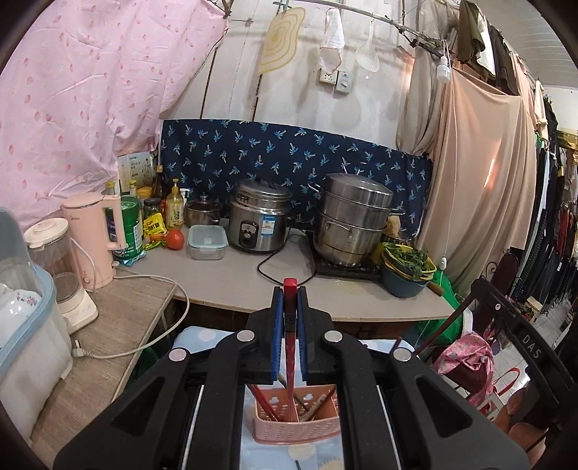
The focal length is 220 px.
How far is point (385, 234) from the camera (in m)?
0.95
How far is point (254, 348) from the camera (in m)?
0.08
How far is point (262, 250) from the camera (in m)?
0.88
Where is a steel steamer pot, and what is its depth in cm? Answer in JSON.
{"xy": [259, 203], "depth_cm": 81.4}
